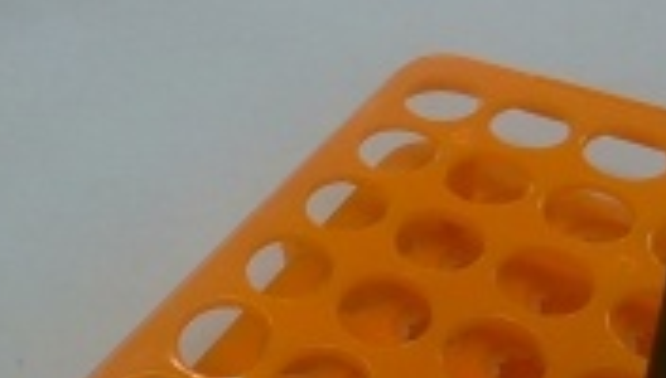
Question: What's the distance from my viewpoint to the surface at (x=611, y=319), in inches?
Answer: 6.3

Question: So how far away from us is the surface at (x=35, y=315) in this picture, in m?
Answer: 0.224

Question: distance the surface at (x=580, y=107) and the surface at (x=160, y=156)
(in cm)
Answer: 13.6

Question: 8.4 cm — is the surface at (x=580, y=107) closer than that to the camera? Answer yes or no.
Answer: no

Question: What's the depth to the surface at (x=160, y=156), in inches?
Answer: 10.9

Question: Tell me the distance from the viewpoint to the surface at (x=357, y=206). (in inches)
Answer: 7.3

